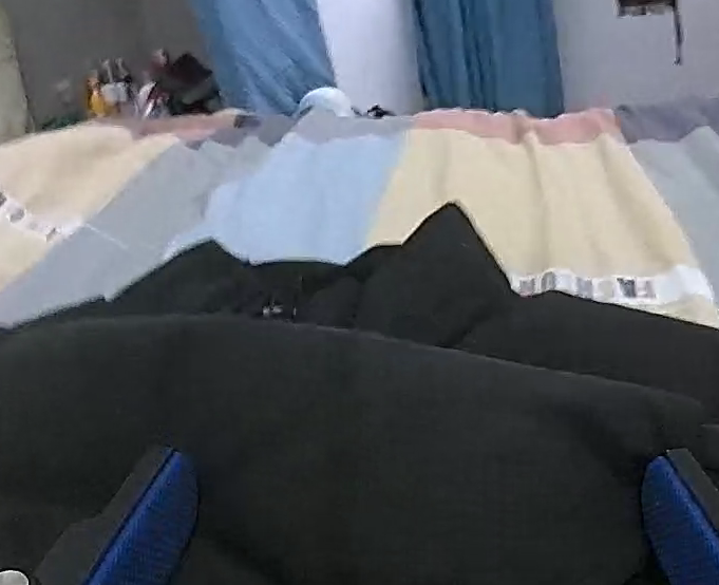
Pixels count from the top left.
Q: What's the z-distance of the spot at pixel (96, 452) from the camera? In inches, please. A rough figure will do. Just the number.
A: 5
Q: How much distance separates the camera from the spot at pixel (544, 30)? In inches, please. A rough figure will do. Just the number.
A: 66
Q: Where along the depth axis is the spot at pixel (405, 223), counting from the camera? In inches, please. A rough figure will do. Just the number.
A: 18
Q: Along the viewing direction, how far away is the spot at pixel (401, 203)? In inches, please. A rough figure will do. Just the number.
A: 19
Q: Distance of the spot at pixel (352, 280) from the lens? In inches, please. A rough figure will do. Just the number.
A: 14
